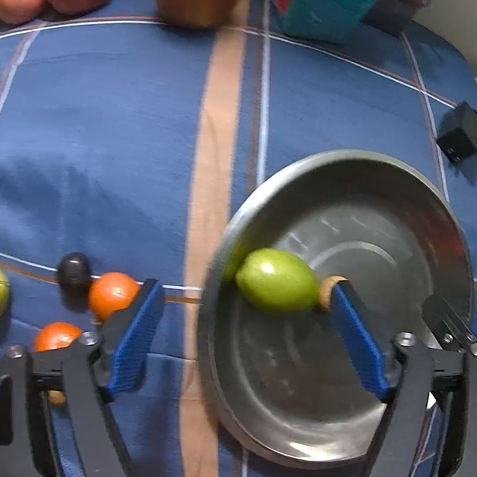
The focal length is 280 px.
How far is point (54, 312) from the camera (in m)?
0.147
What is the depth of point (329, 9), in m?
0.195
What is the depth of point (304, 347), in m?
0.176
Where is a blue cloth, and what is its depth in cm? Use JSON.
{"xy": [60, 143], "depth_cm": 16.7}
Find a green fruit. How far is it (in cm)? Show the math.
Location: (275, 280)
Endpoints: (275, 311), (278, 249)
Size in pixels = √((278 - 275)² + (311 - 249)²) = 62 px
Actual size ≈ 3.7 cm
Distance from the camera = focal length × actual size / size in pixels = 280 × 3.7 / 62 = 16.7 cm
